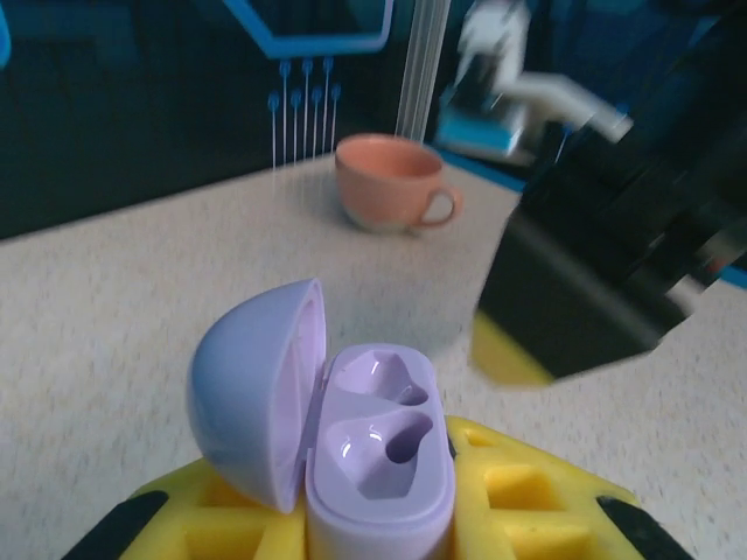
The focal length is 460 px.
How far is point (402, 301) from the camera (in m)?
0.412
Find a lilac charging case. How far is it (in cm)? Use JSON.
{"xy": [356, 426], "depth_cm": 7.1}
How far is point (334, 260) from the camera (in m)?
0.451
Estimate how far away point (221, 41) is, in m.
0.484
